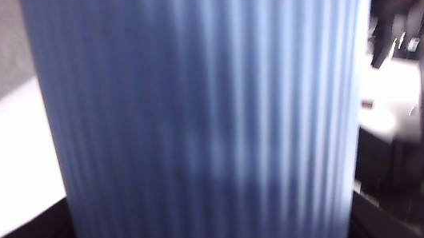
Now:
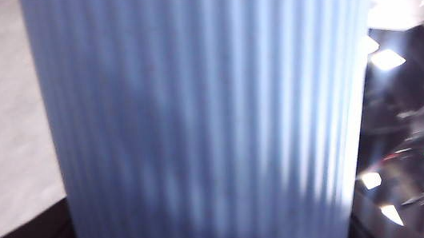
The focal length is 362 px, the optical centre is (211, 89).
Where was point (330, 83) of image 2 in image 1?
moved
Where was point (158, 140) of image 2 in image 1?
moved
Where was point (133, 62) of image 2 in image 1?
moved
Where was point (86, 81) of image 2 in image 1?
moved
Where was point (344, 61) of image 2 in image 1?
moved
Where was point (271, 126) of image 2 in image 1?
moved
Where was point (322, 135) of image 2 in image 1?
moved
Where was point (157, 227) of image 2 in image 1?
moved
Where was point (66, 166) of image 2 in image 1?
on the gripper
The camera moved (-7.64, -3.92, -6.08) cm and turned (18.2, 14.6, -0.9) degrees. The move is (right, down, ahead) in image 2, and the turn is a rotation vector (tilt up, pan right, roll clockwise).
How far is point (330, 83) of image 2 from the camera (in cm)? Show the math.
Match in image 1: it moved, so can't triangulate
Depth by eye ≈ 6.3 cm
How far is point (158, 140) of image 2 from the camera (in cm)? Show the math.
Match in image 1: it moved, so can't triangulate
Depth by eye ≈ 6.0 cm
